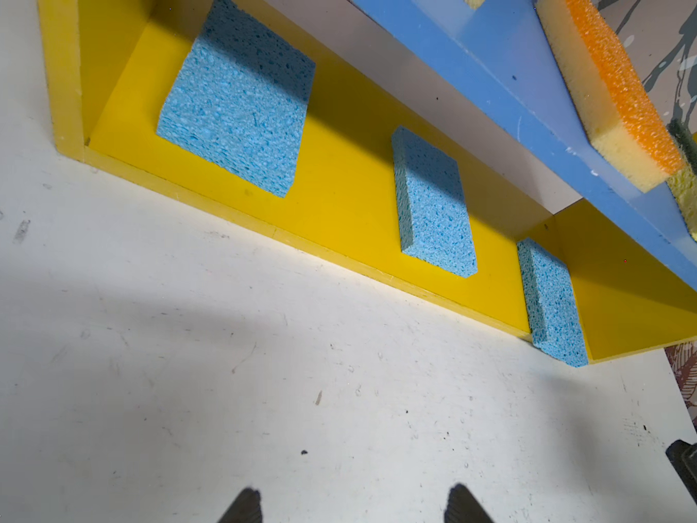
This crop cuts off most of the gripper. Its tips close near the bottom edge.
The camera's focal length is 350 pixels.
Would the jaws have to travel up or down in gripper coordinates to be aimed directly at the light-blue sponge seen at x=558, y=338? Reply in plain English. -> To aim directly at the light-blue sponge seen at x=558, y=338, the end effector must shift, in its own frame, down.
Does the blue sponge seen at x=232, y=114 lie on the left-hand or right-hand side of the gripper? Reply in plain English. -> The side of the gripper that the blue sponge seen at x=232, y=114 is on is the left.
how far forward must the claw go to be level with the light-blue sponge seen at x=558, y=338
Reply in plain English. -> To be level with the light-blue sponge seen at x=558, y=338, the gripper must still advance 22.7 cm.
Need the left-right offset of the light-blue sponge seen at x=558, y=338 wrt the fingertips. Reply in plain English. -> Measured left/right from the fingertips, the light-blue sponge seen at x=558, y=338 sits 20.3 cm to the right.
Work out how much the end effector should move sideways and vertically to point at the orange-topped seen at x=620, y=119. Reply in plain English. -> To aim the arm at the orange-topped seen at x=620, y=119, jog it 13.0 cm to the right and 8.6 cm up.
